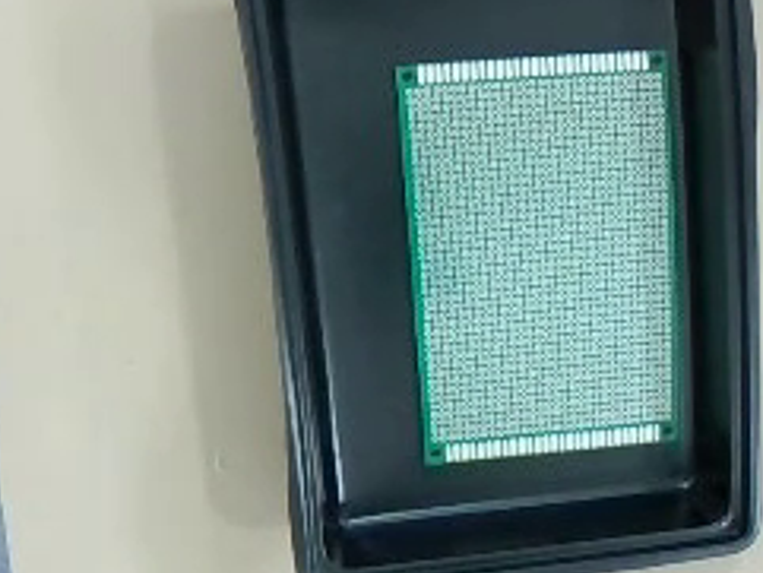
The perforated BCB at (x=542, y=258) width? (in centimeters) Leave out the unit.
8.0
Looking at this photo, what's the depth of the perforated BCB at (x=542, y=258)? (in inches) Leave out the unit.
13.0
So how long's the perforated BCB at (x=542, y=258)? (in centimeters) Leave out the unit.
11.8
